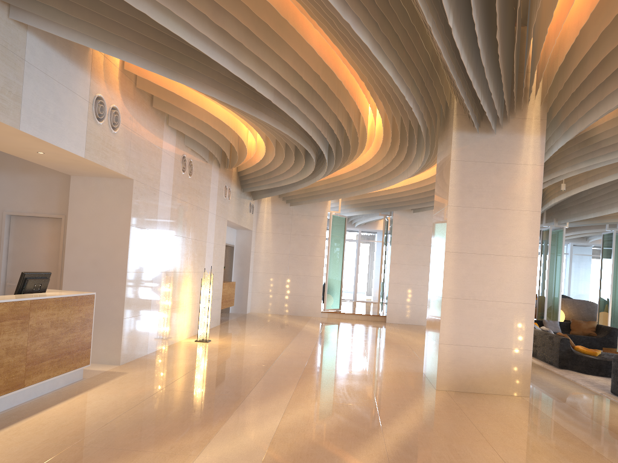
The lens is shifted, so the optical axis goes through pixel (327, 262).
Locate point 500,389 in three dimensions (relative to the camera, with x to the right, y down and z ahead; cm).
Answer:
(233, 171, 719)

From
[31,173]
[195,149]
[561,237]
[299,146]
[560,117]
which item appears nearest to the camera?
[560,117]

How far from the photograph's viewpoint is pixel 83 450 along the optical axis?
413 cm

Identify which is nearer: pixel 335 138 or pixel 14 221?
pixel 14 221

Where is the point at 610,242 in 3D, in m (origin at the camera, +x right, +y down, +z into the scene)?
(9.07, -0.65, 17.16)

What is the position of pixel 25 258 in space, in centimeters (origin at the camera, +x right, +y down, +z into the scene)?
(-442, -6, 781)

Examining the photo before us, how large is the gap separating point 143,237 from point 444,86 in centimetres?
477

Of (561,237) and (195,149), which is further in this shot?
(561,237)

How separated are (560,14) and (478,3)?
1312mm

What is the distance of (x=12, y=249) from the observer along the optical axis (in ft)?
25.7

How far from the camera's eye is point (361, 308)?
19.5 metres

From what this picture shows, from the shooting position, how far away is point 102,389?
603 cm

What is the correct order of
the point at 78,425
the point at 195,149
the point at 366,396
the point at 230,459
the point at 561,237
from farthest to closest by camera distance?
the point at 561,237 → the point at 195,149 → the point at 366,396 → the point at 78,425 → the point at 230,459

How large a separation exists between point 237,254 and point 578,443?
12816 millimetres

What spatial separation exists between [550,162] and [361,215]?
11111 mm

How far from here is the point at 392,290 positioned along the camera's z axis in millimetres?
16822

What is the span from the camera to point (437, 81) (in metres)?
6.64

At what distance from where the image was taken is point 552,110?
23.7 feet

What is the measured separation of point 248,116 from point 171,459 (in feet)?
18.0

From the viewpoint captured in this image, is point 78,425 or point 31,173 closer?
point 78,425

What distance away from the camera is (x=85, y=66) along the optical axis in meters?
5.96

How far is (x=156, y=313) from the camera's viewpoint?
8723 mm

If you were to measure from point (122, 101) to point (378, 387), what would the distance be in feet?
16.5
